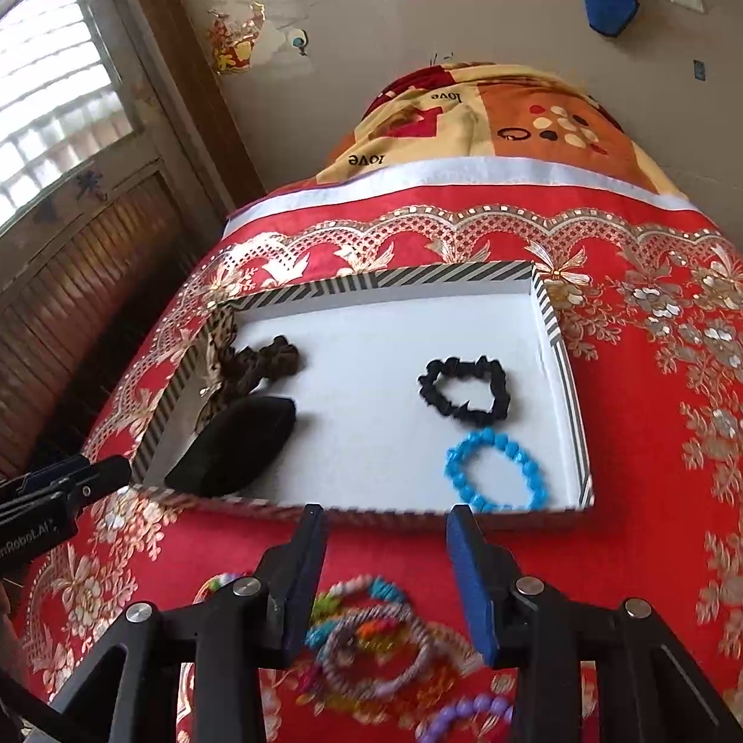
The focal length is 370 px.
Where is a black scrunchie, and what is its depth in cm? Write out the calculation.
Pixel: (485, 368)
Edge pixels: (420, 394), (507, 390)
Size in the image = √((507 − 420)² + (394 − 390)²) = 87 px
Physical size ≈ 6.1 cm
Distance = focal length × physical size / size in the image = 370 × 6.1 / 87 = 25.9 cm
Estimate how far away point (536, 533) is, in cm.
19.6
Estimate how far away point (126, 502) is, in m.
0.288
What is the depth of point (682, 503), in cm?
17.5
